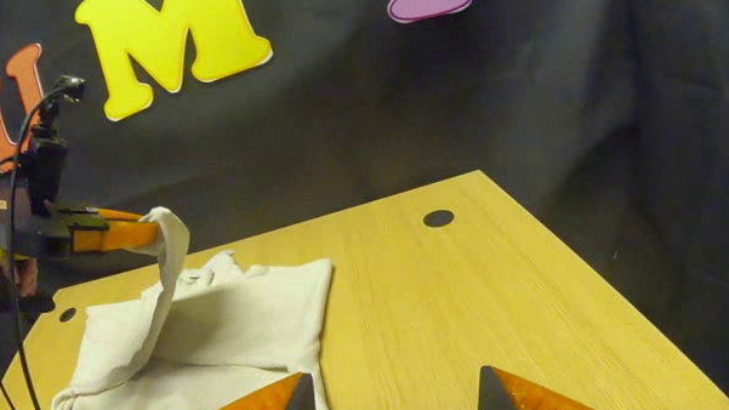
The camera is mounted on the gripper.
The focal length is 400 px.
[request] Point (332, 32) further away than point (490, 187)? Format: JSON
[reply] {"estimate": false}
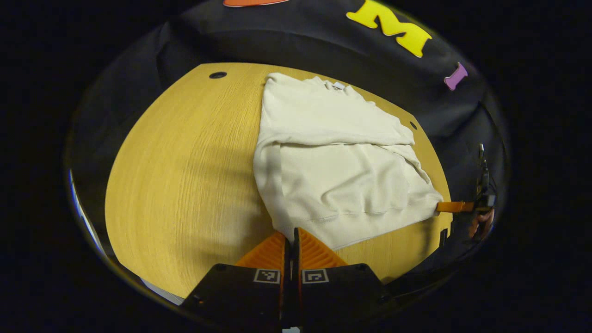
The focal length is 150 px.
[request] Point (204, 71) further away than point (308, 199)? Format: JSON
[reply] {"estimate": true}
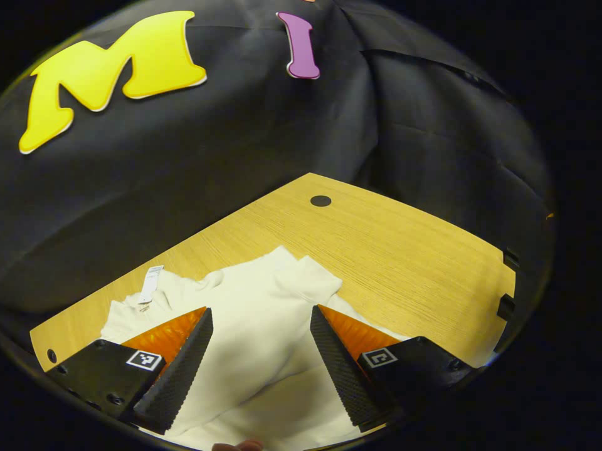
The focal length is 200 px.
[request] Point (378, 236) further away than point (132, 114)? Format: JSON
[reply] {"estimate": true}
